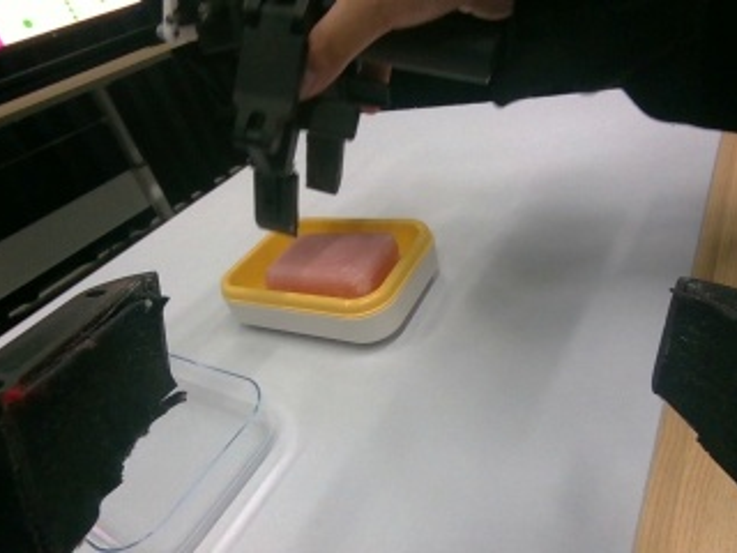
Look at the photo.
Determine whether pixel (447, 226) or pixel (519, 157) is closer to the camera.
pixel (447, 226)
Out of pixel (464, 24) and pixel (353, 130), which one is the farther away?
pixel (353, 130)
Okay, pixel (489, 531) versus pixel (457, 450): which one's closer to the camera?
pixel (489, 531)
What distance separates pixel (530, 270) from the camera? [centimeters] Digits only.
31.5
